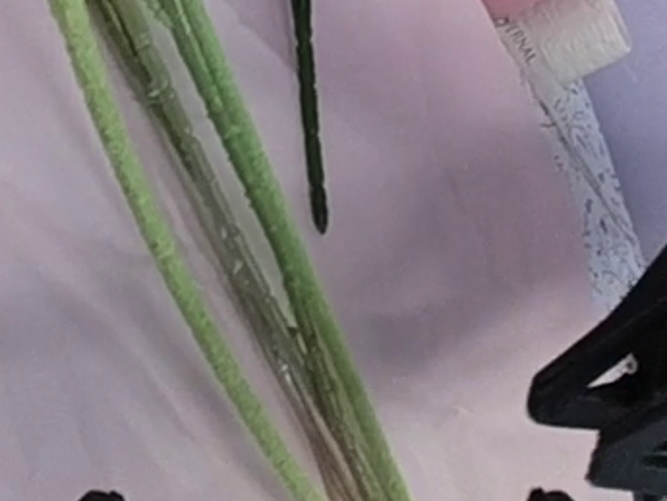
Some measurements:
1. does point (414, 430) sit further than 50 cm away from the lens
no
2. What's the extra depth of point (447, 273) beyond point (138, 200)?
by 12.9 cm
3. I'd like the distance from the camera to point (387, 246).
About 26.4 cm.
